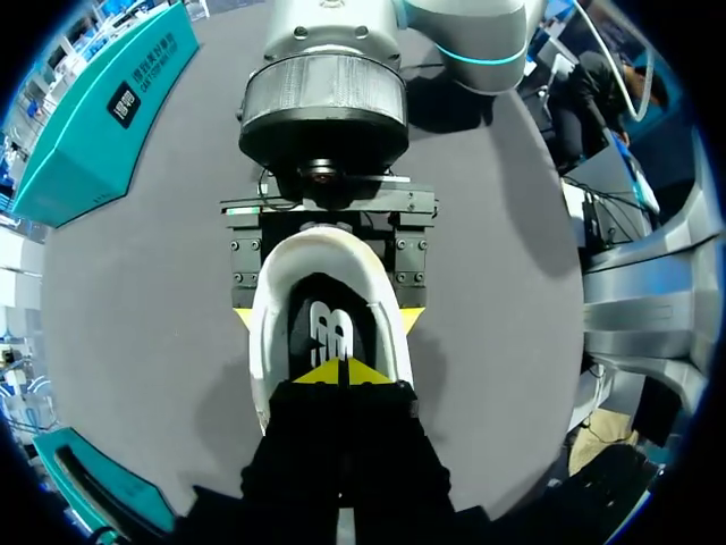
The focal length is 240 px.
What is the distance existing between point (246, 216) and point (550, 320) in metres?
0.325

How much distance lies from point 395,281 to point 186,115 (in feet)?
1.116

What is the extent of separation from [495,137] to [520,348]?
0.857 feet

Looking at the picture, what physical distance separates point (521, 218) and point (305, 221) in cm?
23.9

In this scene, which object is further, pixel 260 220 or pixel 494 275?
pixel 494 275

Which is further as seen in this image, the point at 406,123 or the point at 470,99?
the point at 470,99

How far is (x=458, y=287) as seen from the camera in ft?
0.683

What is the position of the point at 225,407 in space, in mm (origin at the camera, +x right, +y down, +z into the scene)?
(-121, 126, 174)

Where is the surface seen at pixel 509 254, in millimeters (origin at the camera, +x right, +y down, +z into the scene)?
(165, -18, 218)

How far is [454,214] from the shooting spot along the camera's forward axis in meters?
0.218

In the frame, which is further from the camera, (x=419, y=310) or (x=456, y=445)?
(x=456, y=445)

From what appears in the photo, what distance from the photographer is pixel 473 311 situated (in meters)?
0.206

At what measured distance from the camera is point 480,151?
234mm

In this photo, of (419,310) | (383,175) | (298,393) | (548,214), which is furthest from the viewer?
(548,214)

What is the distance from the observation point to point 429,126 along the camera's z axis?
0.763 feet

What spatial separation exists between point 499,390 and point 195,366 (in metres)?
0.304

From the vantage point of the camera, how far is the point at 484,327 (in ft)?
0.673

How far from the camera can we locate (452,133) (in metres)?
0.234

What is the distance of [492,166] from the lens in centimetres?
23.3

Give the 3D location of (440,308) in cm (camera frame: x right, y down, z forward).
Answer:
(7.6, 3.3, 20.4)

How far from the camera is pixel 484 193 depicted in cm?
22.6

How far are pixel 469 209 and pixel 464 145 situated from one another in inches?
3.37

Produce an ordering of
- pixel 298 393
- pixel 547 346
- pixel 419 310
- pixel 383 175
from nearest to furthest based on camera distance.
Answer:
pixel 298 393
pixel 383 175
pixel 419 310
pixel 547 346
